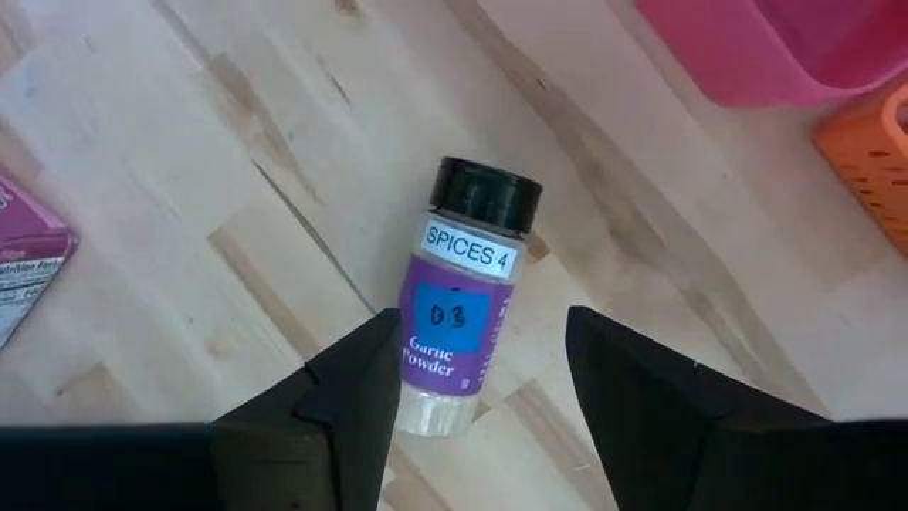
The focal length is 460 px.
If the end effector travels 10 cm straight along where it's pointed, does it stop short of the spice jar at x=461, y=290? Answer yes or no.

No

